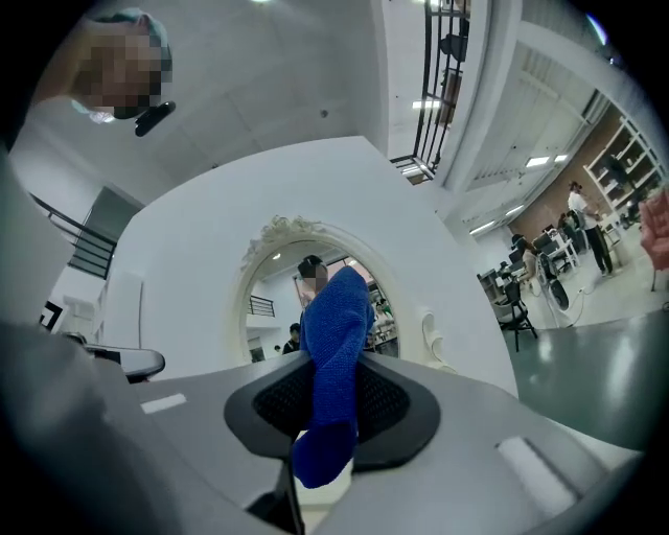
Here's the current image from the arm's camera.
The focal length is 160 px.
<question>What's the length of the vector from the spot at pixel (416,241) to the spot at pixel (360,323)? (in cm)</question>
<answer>The distance is about 41.7 cm.</answer>
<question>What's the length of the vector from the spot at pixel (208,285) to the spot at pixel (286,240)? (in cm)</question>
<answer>The distance is about 35.9 cm.</answer>
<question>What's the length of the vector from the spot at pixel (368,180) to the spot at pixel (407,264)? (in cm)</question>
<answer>The distance is about 36.2 cm.</answer>
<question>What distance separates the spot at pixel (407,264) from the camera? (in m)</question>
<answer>0.406 m from the camera.</answer>
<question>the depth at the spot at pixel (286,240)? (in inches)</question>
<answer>Maybe 19.5 in.</answer>
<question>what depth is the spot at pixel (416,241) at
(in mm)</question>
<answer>The spot at pixel (416,241) sits about 431 mm away.</answer>
